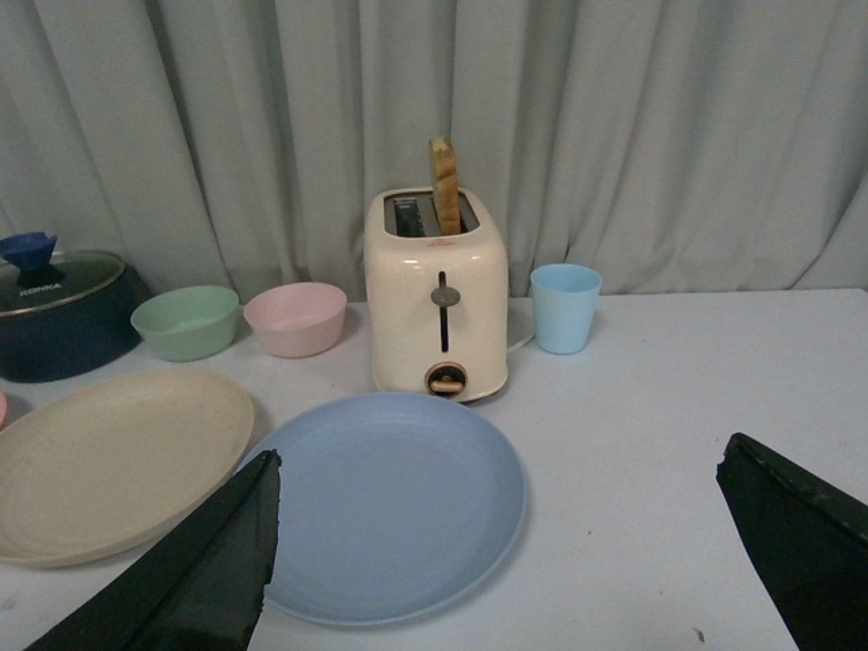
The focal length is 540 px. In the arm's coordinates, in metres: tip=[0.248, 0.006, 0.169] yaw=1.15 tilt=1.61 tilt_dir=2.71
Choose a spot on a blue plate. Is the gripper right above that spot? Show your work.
Blue plate: pixel (402, 484)
Going straight down, the gripper lands: below the image
Offset right in the image: about -0.043 m
Offset up in the image: about 0.256 m
Image right, in the arm's axes = (cos(yaw), sin(yaw)) = (cos(1.15), sin(1.15)) = (0.408, 0.913)
Image up, in the arm's axes = (-sin(yaw), cos(yaw)) = (-0.913, 0.408)
Move = offset right * image right + offset up * image up = -0.043 * (0.408, 0.913) + 0.256 * (-0.913, 0.408) = (-0.251, 0.065) m
Goal = tip + move = (0.248, 0.006) + (-0.251, 0.065) = (-0.003, 0.071) m
Distance to move = sqrt((-0.251)^2 + 0.065^2) = 0.259 m
Lined up (within 0.02 m)? 0.259 >= 0.02, so no
